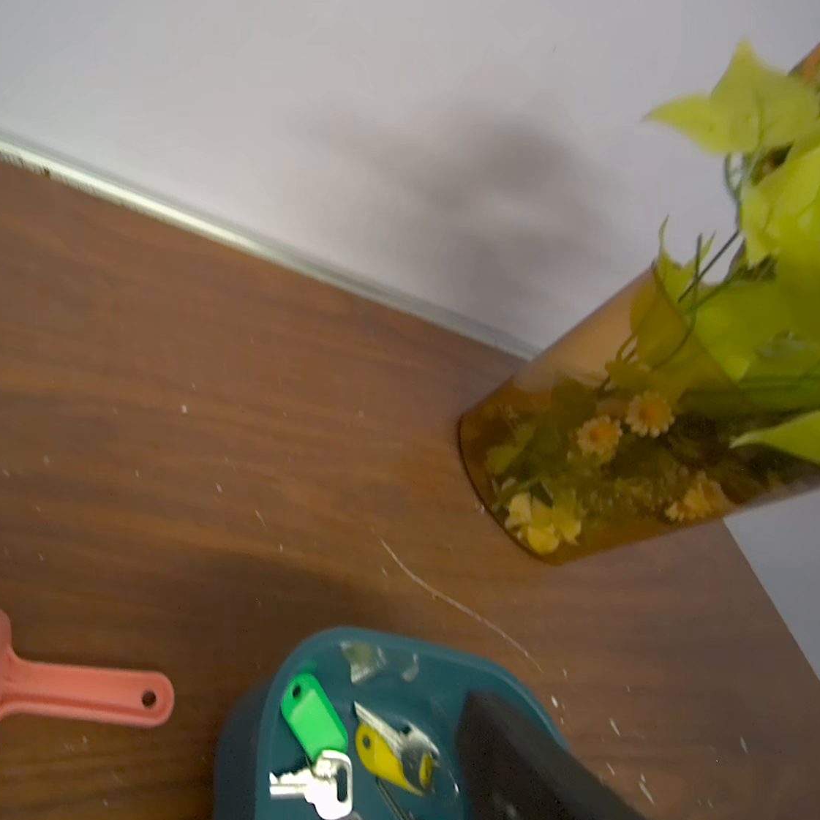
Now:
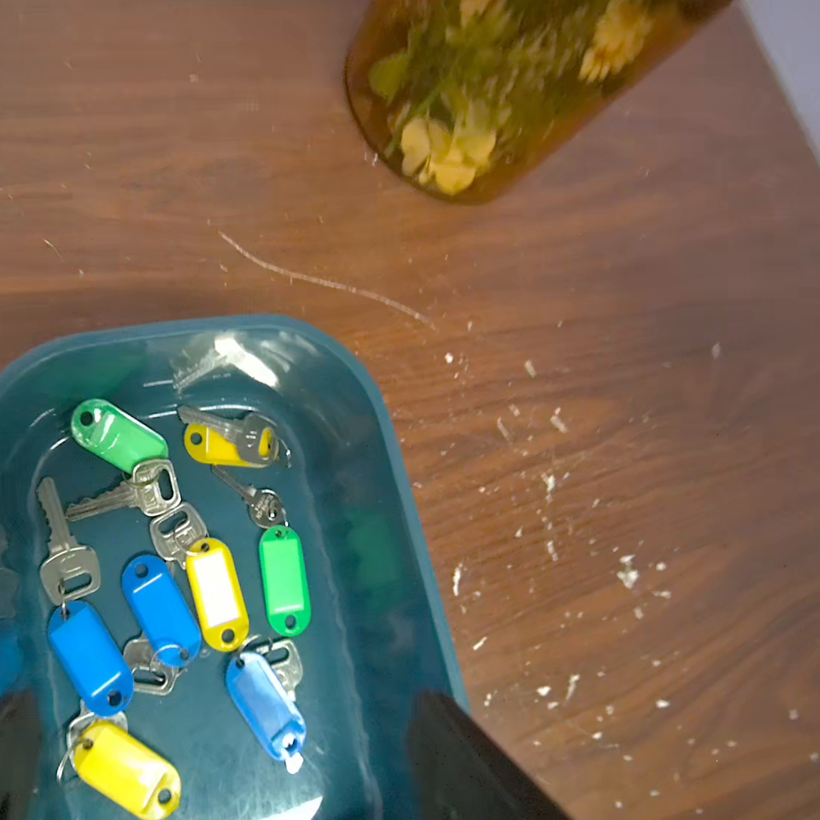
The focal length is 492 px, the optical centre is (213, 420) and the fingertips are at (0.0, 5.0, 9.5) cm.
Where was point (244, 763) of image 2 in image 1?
out of view
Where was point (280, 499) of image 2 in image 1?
out of view
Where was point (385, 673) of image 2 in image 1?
out of view
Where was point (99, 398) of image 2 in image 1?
[312, 675]
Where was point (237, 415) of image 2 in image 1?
[401, 728]
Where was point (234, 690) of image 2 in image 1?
out of view
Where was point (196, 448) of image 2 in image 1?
[365, 752]
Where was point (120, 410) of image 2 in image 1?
[322, 691]
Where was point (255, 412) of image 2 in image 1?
[418, 732]
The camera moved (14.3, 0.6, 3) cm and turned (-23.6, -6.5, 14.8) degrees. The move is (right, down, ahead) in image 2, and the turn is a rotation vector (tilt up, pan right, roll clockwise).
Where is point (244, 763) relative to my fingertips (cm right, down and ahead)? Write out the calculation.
Match in image 1: out of view, so can't triangulate
Depth by eye: about 22.0 cm
Right of the camera: about 1.4 cm
Down from the camera: about 14.2 cm
Offset = (right, down, depth) - fingertips = (1.4, 14.2, 22.0) - (0.0, 5.0, 9.5) = (1.4, 9.2, 12.5) cm
If I closed now, would that point be between the fingertips? no
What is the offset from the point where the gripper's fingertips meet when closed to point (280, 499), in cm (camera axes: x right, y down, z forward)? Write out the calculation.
Match in image 1: out of view, so can't triangulate
Depth by eye: about 24.9 cm
Right of the camera: about 3.4 cm
Down from the camera: about 3.7 cm
Offset = (right, down, depth) - fingertips = (3.4, 3.7, 24.9) - (0.0, 5.0, 9.5) = (3.4, -1.3, 15.4) cm
If I closed now, would that point be between the fingertips? no
